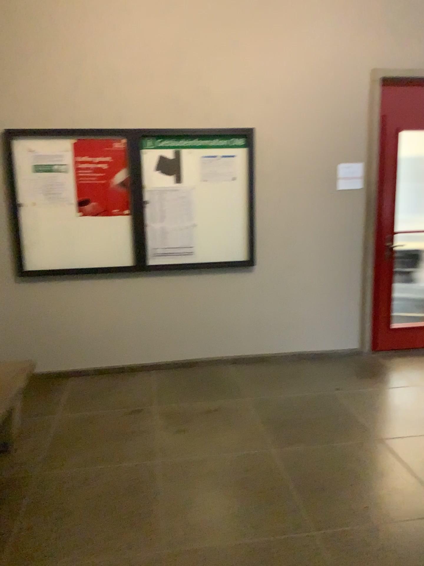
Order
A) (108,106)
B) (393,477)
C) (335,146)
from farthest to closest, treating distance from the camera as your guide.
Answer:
(335,146)
(108,106)
(393,477)

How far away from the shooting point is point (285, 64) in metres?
3.75

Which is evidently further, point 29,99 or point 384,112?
point 384,112

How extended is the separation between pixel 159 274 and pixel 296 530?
7.61ft

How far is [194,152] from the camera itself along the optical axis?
12.4ft

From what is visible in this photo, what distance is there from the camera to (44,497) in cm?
235

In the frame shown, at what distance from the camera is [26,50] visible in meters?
3.50

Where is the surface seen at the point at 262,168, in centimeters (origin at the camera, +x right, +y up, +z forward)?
(43, 90, 388)

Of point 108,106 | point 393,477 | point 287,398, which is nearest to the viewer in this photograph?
point 393,477

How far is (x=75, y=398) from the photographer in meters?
3.48

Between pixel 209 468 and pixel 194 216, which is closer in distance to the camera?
pixel 209 468

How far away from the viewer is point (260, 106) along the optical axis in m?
3.79

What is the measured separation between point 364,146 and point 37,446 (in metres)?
3.35

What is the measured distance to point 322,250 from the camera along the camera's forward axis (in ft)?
13.4

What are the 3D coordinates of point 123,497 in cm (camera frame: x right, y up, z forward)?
(-44, -110, 234)

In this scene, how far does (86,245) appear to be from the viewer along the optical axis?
381cm

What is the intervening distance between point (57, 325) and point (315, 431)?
7.31 ft

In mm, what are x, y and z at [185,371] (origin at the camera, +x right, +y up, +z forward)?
(-217, -801, 3965)

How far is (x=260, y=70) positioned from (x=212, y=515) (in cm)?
318

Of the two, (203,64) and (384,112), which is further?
(384,112)

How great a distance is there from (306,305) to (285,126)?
5.04 feet

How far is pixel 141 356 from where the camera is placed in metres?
4.02

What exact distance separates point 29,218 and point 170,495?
2411 millimetres
